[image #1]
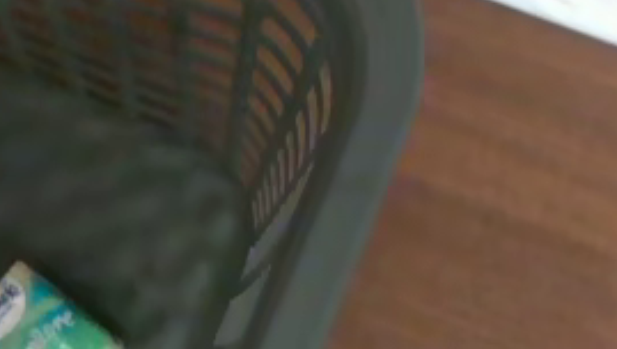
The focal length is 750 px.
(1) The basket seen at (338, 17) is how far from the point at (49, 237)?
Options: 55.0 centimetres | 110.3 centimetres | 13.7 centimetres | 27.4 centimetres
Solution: 27.4 centimetres
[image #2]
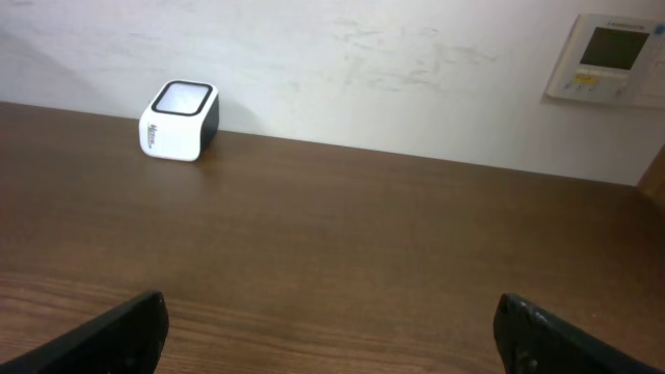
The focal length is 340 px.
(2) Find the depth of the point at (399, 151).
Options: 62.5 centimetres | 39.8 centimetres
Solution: 62.5 centimetres
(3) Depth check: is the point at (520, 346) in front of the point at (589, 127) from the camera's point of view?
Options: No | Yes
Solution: Yes
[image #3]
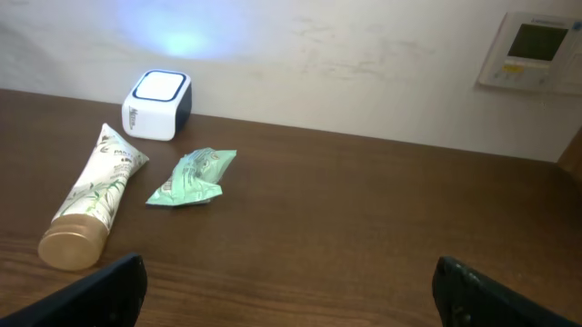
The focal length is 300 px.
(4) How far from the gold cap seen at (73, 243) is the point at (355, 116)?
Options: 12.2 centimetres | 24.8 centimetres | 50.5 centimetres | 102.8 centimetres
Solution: 50.5 centimetres
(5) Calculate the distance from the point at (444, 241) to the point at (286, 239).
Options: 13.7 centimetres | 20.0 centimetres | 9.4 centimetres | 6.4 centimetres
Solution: 20.0 centimetres
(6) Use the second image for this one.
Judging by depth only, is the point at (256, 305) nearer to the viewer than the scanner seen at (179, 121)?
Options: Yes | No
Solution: Yes
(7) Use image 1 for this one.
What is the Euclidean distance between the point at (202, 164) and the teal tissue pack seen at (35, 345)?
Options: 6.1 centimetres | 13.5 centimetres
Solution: 13.5 centimetres
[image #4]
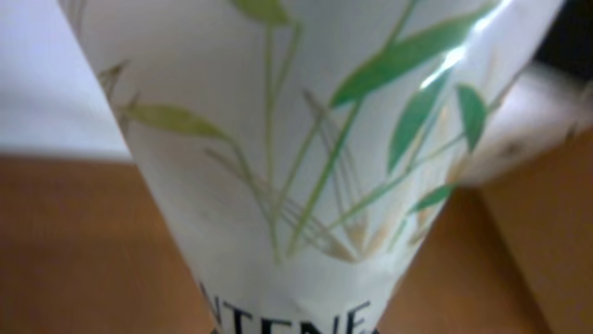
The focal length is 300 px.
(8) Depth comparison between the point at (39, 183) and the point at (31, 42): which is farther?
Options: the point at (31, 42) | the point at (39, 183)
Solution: the point at (39, 183)
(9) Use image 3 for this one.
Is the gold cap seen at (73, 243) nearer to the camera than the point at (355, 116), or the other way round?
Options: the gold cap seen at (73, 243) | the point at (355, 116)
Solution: the gold cap seen at (73, 243)
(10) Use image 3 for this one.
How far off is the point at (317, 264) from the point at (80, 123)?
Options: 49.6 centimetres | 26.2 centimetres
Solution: 49.6 centimetres
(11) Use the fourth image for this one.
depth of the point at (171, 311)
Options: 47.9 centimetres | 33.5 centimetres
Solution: 47.9 centimetres
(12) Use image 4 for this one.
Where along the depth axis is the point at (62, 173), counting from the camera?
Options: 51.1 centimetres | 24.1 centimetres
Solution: 51.1 centimetres
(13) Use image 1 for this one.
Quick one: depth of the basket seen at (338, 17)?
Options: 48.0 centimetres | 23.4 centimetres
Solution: 23.4 centimetres
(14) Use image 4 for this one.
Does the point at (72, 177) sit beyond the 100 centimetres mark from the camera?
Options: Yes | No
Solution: No
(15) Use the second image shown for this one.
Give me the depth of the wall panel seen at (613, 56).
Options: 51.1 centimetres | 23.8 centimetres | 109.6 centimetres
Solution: 51.1 centimetres
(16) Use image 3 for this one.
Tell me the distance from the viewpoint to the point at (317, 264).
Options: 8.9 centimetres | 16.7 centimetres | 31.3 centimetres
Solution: 31.3 centimetres
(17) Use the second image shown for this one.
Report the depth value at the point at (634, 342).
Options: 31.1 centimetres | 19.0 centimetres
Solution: 31.1 centimetres
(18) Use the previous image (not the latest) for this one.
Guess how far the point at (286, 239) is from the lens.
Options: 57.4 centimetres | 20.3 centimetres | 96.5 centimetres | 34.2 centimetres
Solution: 34.2 centimetres
